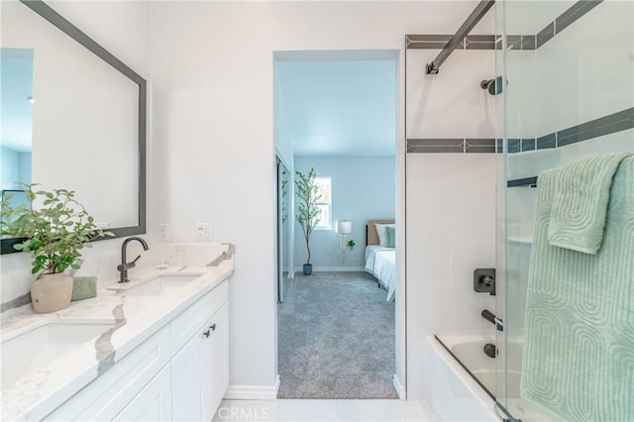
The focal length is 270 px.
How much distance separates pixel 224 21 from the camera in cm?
177

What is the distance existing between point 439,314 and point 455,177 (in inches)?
35.5

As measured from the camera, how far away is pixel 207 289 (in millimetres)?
1371

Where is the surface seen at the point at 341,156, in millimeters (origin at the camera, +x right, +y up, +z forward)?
(526, 1192, 5758)

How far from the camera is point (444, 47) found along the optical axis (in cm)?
171

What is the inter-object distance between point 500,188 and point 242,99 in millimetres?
1592

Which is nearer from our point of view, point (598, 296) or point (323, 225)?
point (598, 296)

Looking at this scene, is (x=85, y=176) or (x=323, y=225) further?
(x=323, y=225)

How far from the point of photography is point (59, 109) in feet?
3.80

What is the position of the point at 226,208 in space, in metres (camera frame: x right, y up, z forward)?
(-0.61, 0.02, 1.78)

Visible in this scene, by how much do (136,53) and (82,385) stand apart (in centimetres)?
185

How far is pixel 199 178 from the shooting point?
1784 mm

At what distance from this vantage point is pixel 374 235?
5602 mm

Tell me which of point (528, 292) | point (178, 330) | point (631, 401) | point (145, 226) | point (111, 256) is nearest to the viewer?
point (631, 401)

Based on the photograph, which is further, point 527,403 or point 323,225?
point 323,225

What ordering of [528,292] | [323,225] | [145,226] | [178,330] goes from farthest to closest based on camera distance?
[323,225] → [145,226] → [178,330] → [528,292]

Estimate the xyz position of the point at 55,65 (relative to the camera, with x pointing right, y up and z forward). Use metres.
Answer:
(-1.13, 0.63, 1.15)

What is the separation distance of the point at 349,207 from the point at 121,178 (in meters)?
4.64

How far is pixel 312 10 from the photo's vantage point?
1.75m

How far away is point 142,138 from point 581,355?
7.40 feet

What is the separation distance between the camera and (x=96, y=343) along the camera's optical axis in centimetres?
75

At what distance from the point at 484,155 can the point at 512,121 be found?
0.54 m

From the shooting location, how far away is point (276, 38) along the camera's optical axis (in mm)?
1756
